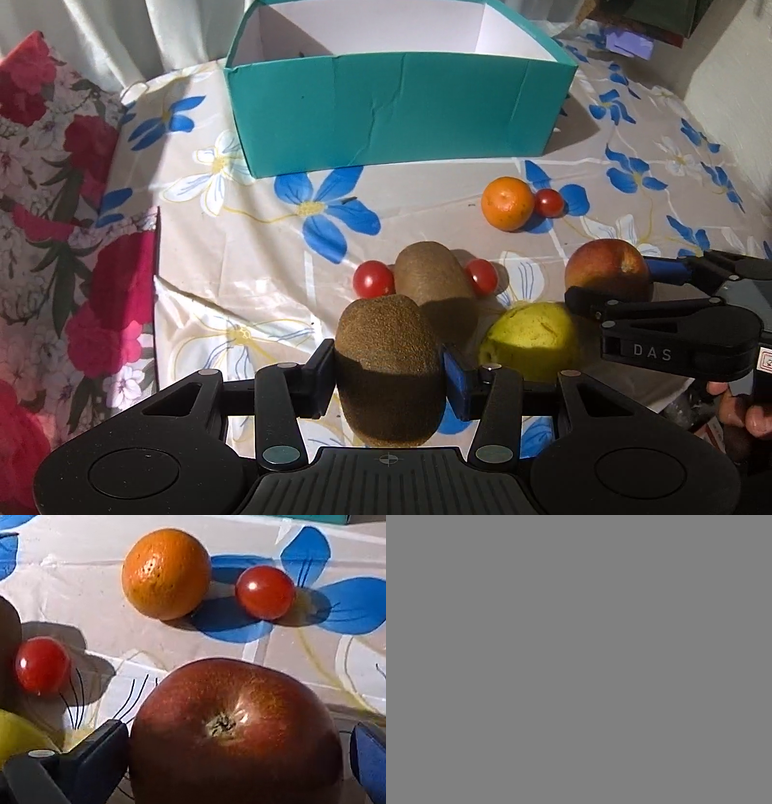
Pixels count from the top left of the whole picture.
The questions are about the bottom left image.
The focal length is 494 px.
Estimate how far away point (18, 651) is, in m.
0.20
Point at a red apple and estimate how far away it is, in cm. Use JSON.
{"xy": [234, 750], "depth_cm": 11.5}
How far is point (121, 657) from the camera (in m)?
0.22
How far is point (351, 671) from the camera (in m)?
0.21
